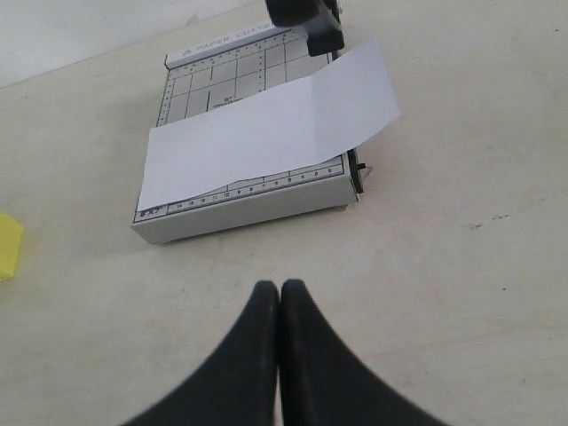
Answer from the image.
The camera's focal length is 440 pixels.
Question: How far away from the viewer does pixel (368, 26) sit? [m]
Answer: ~0.462 m

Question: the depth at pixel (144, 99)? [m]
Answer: ~0.527 m

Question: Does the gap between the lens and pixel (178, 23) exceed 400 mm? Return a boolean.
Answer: true

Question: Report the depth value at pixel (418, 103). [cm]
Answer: ~37.2 cm

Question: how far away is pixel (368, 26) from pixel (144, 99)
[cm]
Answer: ~27.1 cm

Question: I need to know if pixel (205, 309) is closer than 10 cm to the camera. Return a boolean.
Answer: false

